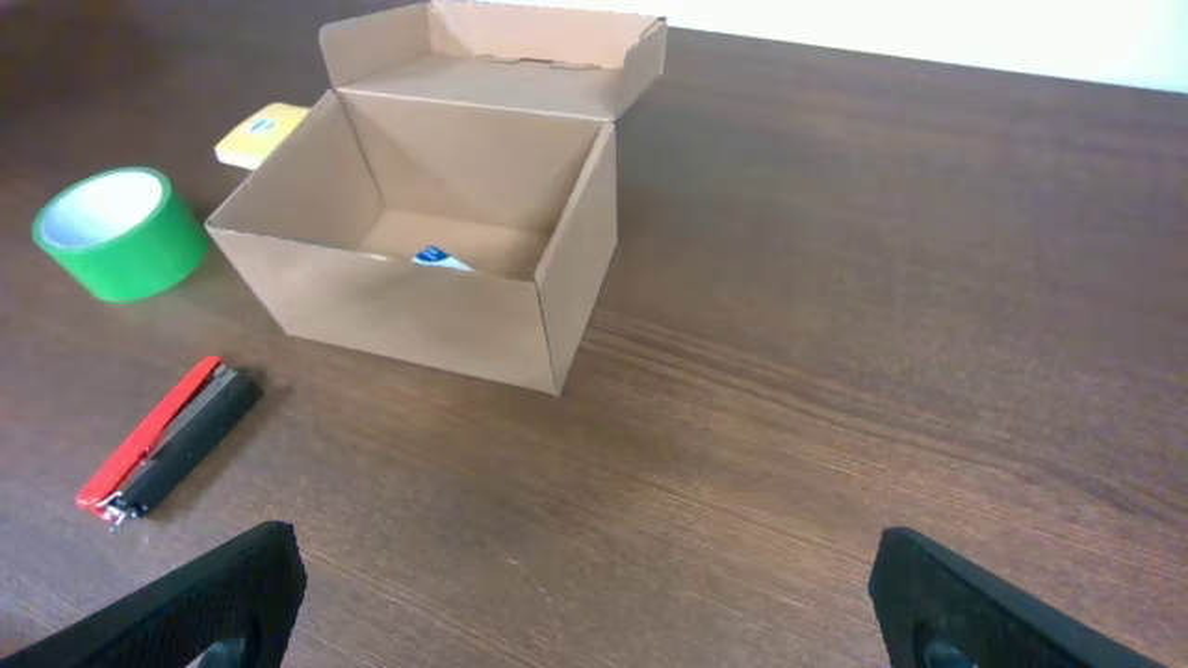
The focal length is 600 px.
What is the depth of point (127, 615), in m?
0.06
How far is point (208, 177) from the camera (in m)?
0.52
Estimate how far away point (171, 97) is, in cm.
59.9
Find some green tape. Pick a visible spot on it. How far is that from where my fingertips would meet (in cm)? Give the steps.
Where the fingertips would meet: at (587, 552), depth ≈ 9.5 cm
Green tape: at (117, 247), depth ≈ 39.8 cm
Ahead = object depth - fingertip depth = 39.8 - 9.5 = 30.3 cm
Right of the fingertips ≈ -31.4 cm
Down from the fingertips ≈ -9.1 cm
Straight-line distance = √(ahead² + right² + down²) = √(30.3² + (-31.4)² + (-9.1)²) = 44.6 cm
